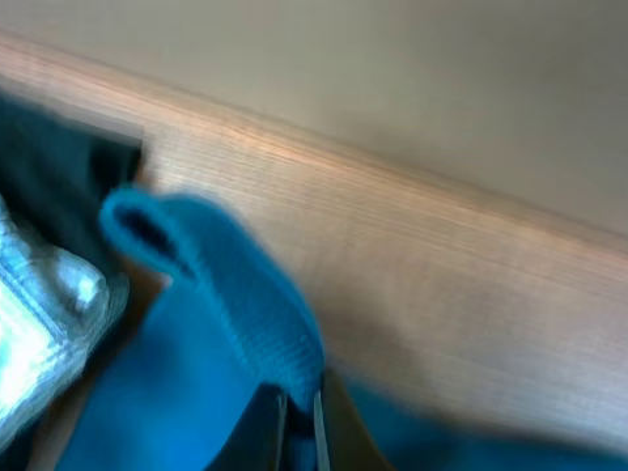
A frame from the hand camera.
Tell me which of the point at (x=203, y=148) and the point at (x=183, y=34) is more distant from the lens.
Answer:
point at (x=203, y=148)
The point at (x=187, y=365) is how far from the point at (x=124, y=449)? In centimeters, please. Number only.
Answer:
5.0
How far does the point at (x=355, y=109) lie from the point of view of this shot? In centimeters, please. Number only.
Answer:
21.7
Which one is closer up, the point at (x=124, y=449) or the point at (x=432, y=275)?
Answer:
point at (x=124, y=449)
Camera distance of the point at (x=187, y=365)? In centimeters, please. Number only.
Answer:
21.7
